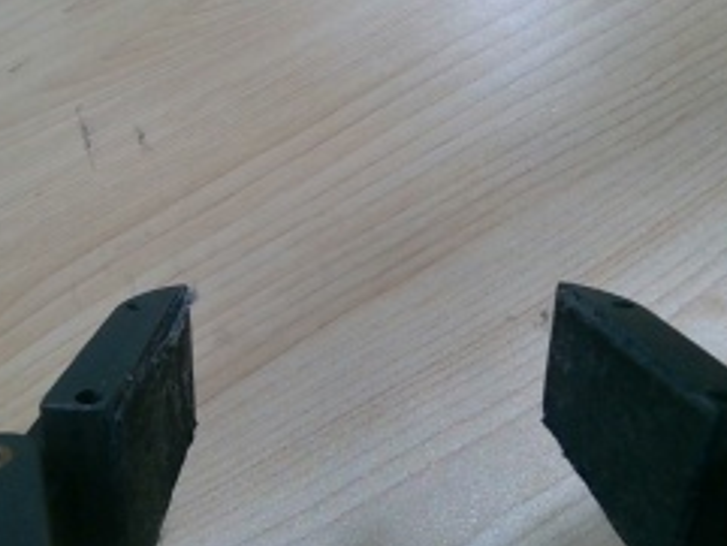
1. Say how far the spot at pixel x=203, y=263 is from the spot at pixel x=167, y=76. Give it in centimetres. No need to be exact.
roughly 10 centimetres
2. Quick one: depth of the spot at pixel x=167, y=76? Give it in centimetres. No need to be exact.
roughly 26 centimetres
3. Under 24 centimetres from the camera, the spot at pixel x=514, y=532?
yes
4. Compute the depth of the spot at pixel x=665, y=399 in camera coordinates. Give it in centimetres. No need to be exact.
roughly 8 centimetres
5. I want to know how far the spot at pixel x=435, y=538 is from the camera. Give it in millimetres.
roughly 146 millimetres
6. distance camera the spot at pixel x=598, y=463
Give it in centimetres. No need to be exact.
roughly 9 centimetres
